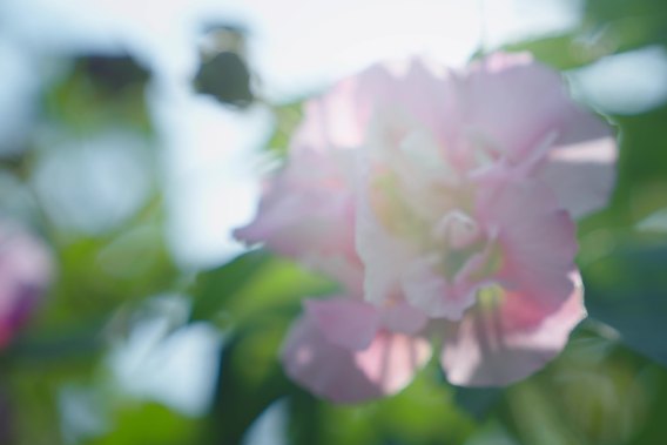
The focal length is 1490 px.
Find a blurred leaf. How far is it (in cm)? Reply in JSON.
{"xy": [255, 289], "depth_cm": 45.0}
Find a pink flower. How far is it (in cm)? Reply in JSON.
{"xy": [436, 223], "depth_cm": 39.7}
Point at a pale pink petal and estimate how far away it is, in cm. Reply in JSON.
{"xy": [350, 364], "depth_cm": 39.5}
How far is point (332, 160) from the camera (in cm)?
40.3
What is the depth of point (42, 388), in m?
0.55
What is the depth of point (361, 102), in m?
0.40
